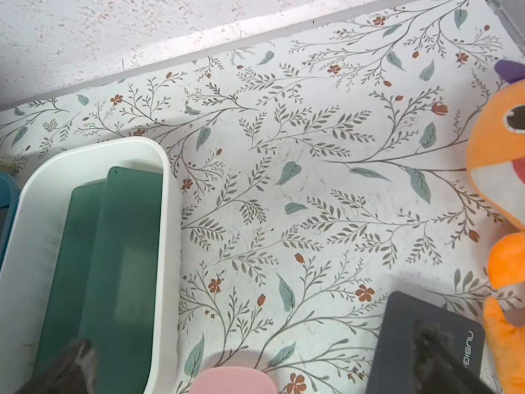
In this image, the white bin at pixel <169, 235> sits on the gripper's left.
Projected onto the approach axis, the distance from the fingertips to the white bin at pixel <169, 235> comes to 7 inches.
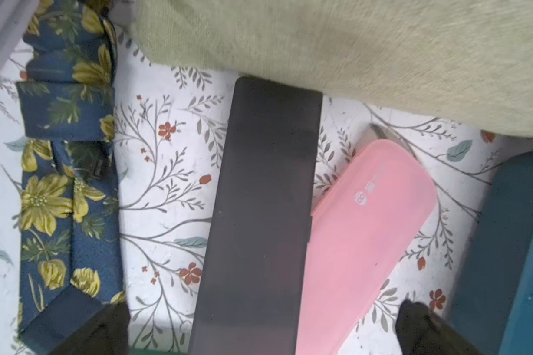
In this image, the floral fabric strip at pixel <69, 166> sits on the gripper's left.
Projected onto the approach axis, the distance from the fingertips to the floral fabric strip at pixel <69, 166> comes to 4 inches.
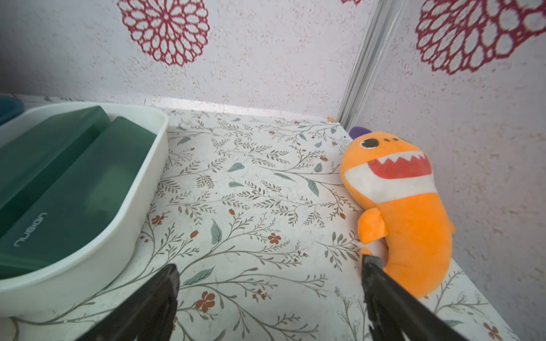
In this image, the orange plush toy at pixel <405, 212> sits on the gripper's right.
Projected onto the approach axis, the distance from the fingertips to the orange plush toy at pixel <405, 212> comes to 4 inches.
